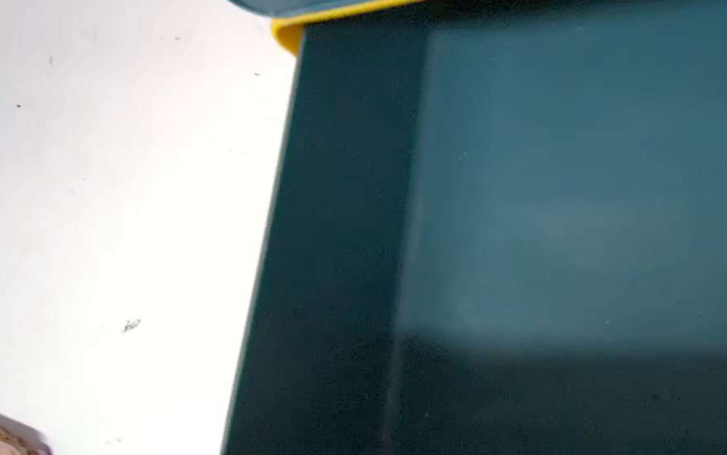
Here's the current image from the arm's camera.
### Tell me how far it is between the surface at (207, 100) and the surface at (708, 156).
0.223 meters

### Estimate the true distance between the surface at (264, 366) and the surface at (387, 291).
0.045 meters

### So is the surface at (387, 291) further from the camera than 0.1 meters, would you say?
Yes

